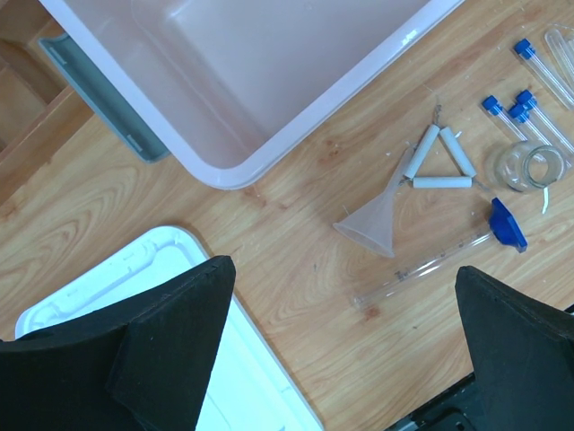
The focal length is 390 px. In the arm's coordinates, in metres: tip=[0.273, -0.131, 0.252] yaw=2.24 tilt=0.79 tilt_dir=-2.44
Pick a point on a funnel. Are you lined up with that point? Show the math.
Funnel: at (365, 226)
Going straight down, the gripper lands at: (352, 221)
Error right in the image: about 0.011 m
Error up in the image: about -0.004 m
Image right, in the arm's axes = (cos(yaw), sin(yaw)) = (cos(2.24), sin(2.24)) = (-0.620, 0.784)
Image up, in the arm's axes = (-sin(yaw), cos(yaw)) = (-0.784, -0.620)
Move = error right * image right + error up * image up = 0.011 * (-0.620, 0.784) + (-0.004) * (-0.784, -0.620) = (-0.004, 0.011) m
New position = tip + move = (0.273, -0.131) + (-0.004, 0.011) = (0.269, -0.120) m
Length of the move = sqrt((-0.004)^2 + 0.011^2) = 0.012 m
Lined up (within 0.02 m)? 0.012 < 0.02, so yes
